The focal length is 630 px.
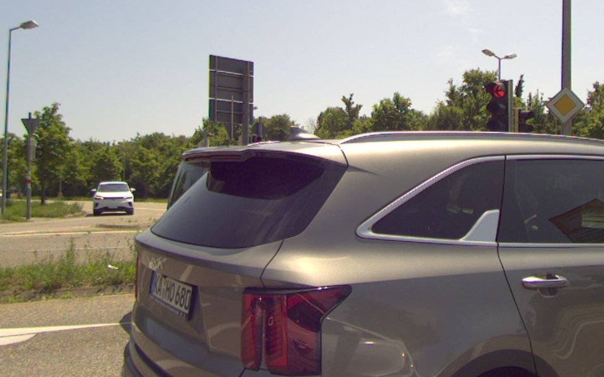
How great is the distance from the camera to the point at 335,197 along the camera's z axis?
2.26 m

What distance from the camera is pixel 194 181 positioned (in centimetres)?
245

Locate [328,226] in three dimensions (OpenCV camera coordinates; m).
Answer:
(0.09, 0.13, 2.16)

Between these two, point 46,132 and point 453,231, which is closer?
point 453,231

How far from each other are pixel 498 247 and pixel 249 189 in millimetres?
1038

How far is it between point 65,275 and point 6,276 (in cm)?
70

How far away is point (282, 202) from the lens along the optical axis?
7.23 feet

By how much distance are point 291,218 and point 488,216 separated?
2.31 metres

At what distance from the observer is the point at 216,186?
7.81ft

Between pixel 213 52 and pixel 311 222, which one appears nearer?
pixel 311 222

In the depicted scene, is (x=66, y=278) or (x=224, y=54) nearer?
(x=66, y=278)

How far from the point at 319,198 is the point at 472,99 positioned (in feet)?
198

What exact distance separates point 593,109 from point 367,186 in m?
56.9

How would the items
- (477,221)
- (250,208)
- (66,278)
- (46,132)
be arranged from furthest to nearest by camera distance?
1. (46,132)
2. (66,278)
3. (477,221)
4. (250,208)

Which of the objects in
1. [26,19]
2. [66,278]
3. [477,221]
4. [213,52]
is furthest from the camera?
[213,52]

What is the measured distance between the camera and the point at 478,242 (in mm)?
2455

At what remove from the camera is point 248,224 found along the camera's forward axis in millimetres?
2186

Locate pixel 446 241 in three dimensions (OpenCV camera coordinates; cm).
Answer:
(56, 19, 240)

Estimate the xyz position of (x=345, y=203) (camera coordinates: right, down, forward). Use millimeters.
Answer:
(164, 52, 2306)

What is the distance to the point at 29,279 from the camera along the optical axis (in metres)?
7.73

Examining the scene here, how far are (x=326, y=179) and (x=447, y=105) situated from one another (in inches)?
2352

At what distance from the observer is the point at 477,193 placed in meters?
3.97

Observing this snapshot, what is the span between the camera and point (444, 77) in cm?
6482
